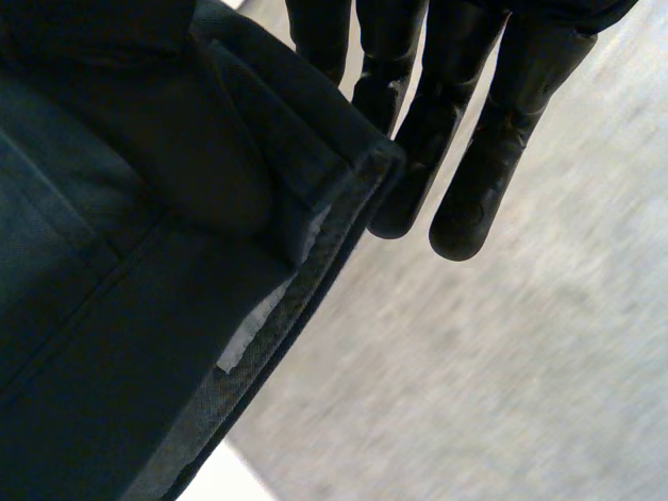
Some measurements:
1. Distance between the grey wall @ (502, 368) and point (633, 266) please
Around 24.2 cm.
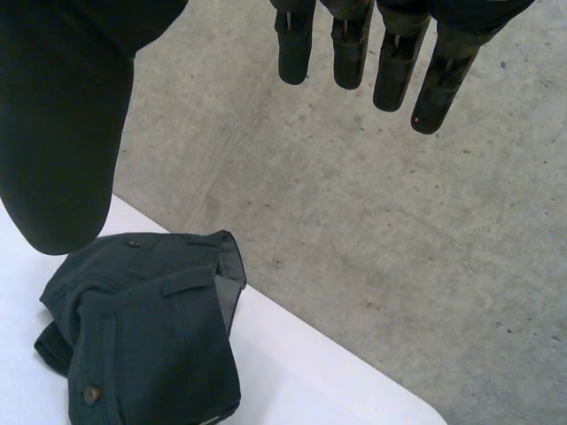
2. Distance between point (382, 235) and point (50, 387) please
Around 54.8 cm.
